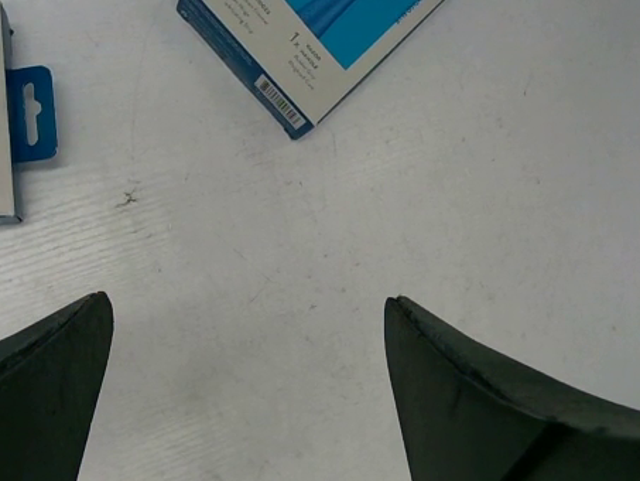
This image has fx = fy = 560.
shallower of point x=464, y=94 and point x=253, y=186: point x=253, y=186
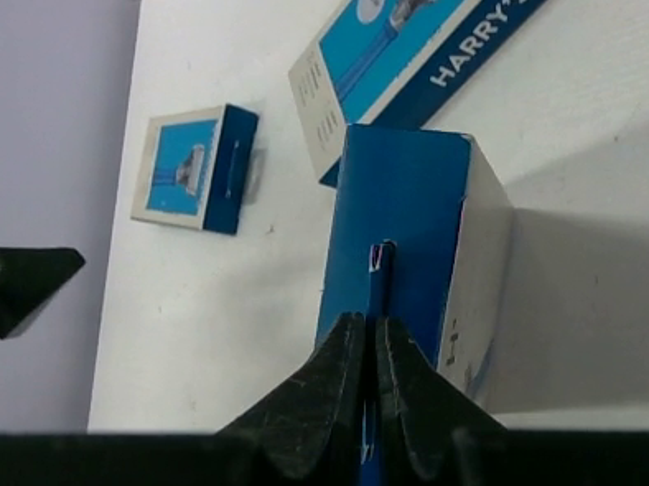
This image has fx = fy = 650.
shallower of point x=466, y=243 and point x=295, y=424: point x=295, y=424
